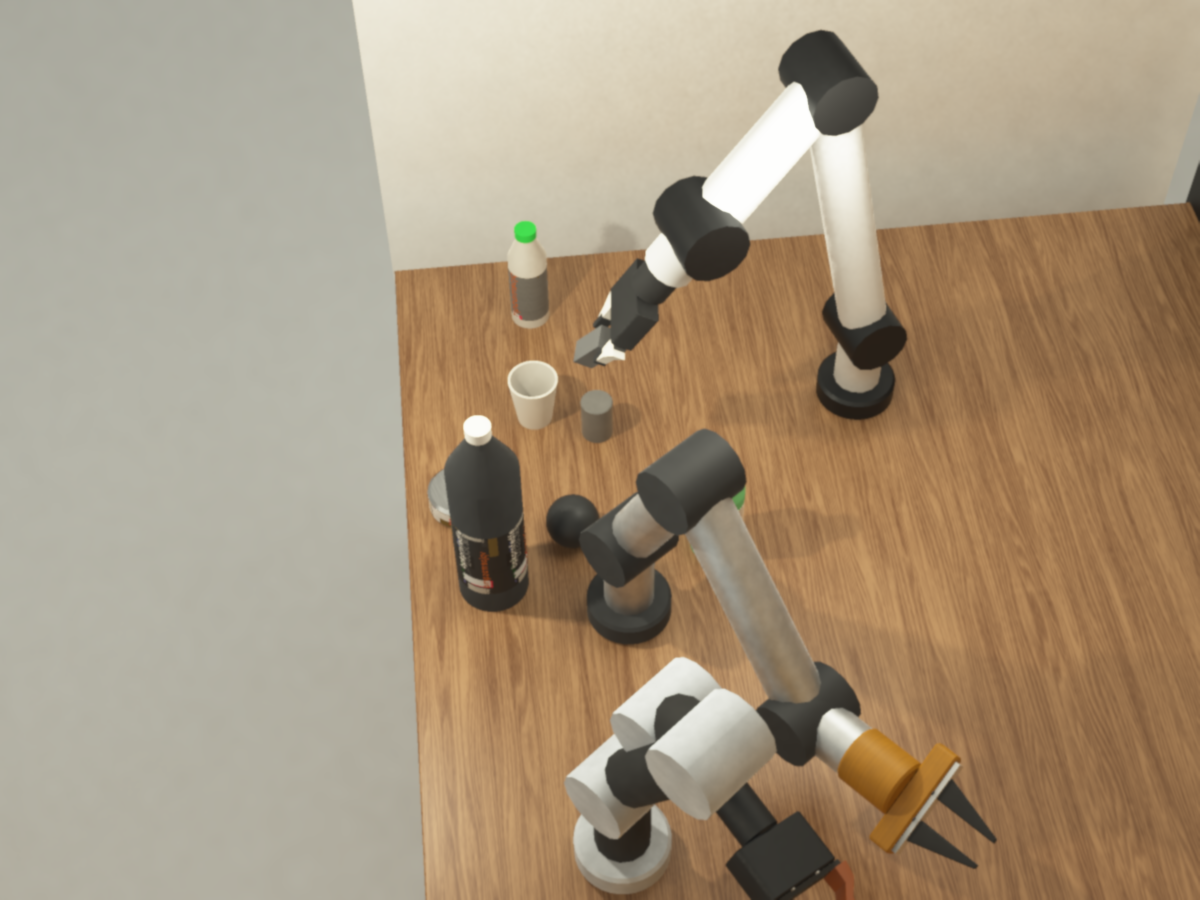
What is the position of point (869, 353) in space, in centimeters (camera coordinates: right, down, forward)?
(34.7, -12.4, 228.3)

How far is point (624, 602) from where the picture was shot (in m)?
2.13

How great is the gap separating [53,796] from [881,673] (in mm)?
1558

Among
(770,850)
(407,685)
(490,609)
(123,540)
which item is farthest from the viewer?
(123,540)

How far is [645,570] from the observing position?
2.09m

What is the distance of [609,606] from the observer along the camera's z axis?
7.079 ft

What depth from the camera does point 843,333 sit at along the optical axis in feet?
7.49

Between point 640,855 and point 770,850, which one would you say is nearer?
point 770,850

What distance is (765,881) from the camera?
5.495 feet

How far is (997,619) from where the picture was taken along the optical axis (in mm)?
2182

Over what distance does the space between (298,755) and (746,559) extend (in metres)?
1.40

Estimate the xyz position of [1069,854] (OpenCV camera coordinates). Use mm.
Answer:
(527, 454, 1986)

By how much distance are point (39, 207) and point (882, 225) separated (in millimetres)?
2024

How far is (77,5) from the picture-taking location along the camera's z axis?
432.8 cm

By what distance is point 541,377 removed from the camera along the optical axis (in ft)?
7.77

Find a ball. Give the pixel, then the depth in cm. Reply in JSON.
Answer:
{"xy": [570, 519], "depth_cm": 220.7}

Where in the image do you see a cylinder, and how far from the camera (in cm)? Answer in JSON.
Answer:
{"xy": [597, 416], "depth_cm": 231.8}

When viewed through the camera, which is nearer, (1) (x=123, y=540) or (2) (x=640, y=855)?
(2) (x=640, y=855)

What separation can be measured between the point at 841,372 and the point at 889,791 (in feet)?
2.24
